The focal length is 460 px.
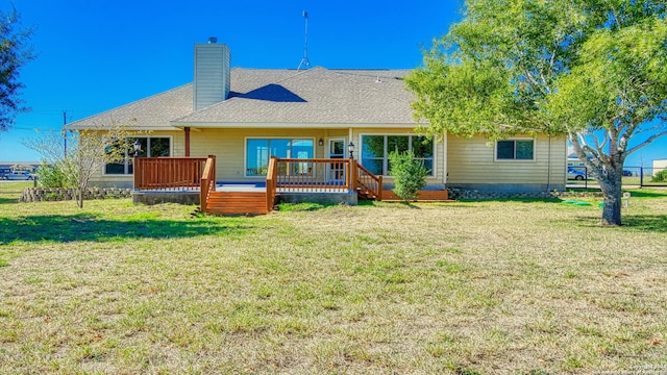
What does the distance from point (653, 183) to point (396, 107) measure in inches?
763

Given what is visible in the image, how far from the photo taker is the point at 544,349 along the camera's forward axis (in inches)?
127

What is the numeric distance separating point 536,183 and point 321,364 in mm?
17487

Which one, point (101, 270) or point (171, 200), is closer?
point (101, 270)

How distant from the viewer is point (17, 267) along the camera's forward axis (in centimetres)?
569

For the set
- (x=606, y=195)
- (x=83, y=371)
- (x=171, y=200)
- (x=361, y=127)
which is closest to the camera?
(x=83, y=371)

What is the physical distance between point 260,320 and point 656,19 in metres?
8.54

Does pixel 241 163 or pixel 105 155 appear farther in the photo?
pixel 241 163

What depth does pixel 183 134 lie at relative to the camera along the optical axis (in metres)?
18.8

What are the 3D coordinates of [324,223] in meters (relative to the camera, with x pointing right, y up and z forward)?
(-0.19, -0.79, 10.20)

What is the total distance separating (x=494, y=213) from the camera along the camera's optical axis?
41.0 ft

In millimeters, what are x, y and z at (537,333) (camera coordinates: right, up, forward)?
(1542, -1108, 3518)

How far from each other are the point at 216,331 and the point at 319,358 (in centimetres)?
93

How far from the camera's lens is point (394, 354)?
315 cm

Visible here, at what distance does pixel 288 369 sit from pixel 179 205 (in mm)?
11226

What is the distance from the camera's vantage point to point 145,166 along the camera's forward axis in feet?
45.0

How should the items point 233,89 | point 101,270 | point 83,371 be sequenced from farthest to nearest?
point 233,89 → point 101,270 → point 83,371

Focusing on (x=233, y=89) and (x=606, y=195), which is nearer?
(x=606, y=195)

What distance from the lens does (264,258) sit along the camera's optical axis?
620 cm

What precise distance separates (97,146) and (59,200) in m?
3.31

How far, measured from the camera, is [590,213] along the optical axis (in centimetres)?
1259

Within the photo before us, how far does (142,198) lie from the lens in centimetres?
1362

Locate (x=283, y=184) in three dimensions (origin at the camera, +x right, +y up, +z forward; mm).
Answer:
(-1474, 78, 13844)
